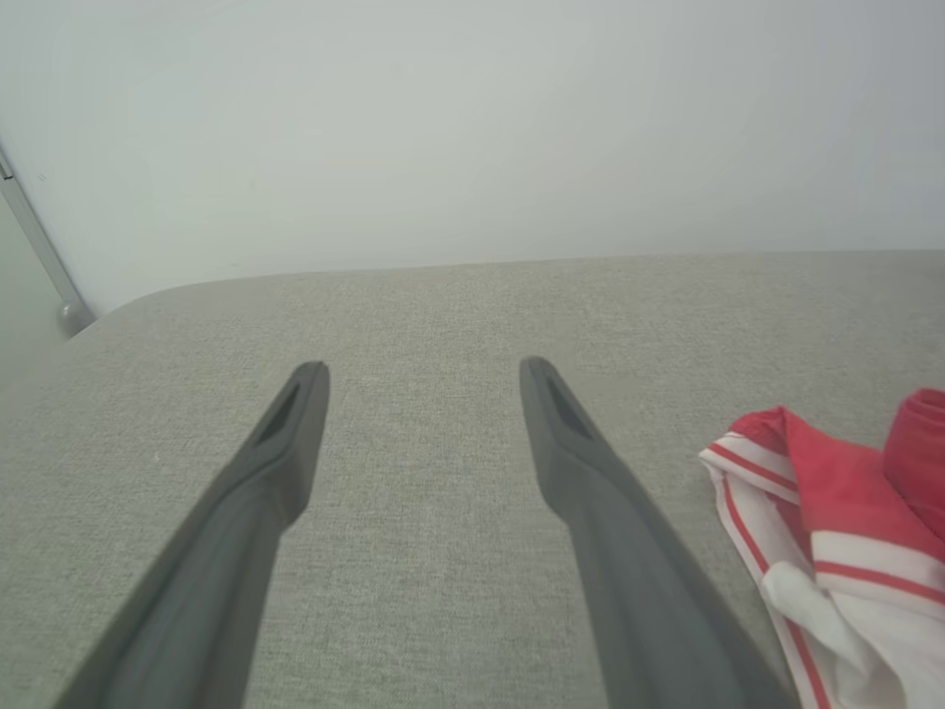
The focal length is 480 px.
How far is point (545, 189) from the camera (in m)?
0.597
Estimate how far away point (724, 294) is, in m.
0.357
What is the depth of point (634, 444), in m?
0.238
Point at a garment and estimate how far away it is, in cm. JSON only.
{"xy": [853, 567], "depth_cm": 14.4}
